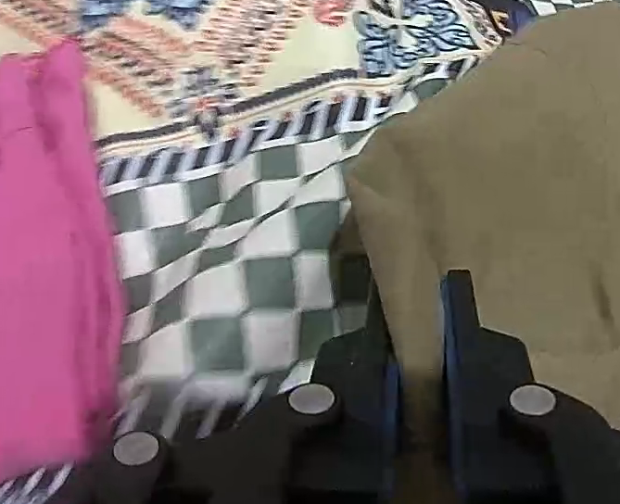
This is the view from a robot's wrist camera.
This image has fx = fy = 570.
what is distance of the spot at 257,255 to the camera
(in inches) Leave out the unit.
5.9
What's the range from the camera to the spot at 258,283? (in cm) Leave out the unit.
14.6
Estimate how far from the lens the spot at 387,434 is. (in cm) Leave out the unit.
7.9
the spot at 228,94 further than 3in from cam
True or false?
True
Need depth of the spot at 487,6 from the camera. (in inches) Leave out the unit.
9.1
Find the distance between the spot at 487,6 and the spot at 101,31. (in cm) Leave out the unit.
17.1
